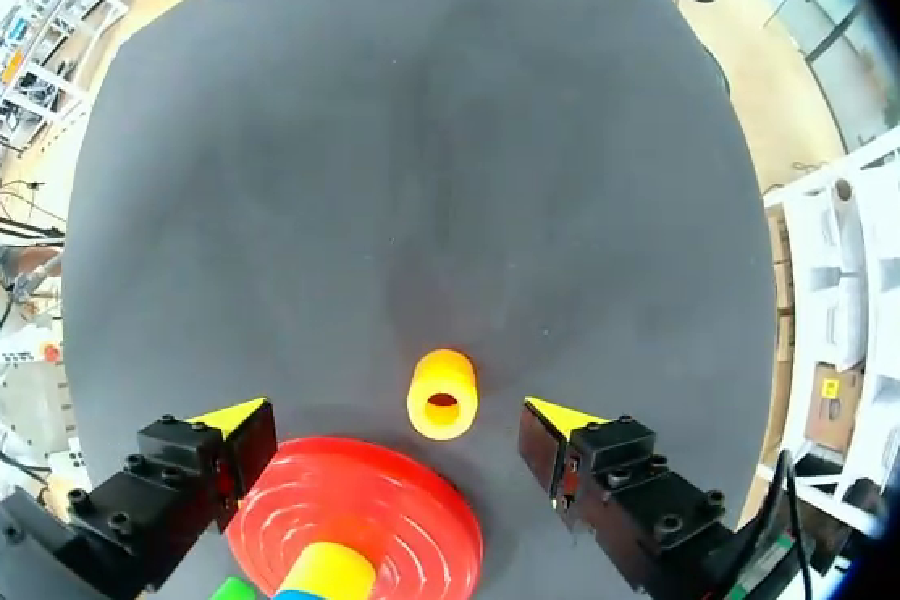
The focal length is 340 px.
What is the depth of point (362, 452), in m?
0.168
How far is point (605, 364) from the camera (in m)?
0.162
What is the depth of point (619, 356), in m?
0.161
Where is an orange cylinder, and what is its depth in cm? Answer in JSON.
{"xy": [445, 393], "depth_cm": 13.4}
